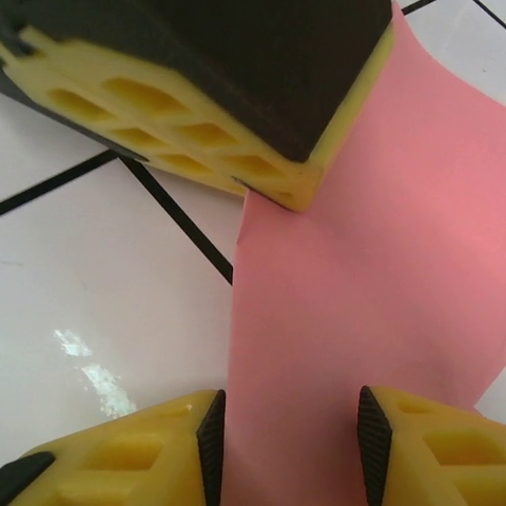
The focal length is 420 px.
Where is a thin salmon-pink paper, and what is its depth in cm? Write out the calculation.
Pixel: (399, 284)
Opposite edges: (245, 206), (482, 392)
Span in pixels = √((482 - 245)² + (392 - 206)²) = 301 px
Real span ≈ 8.7 cm
Depth = focal length × real span / span in pixels = 420 × 8.7 / 301 = 12.1 cm
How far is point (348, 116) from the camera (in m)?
0.071
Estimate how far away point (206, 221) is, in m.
0.119
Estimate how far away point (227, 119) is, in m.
0.056
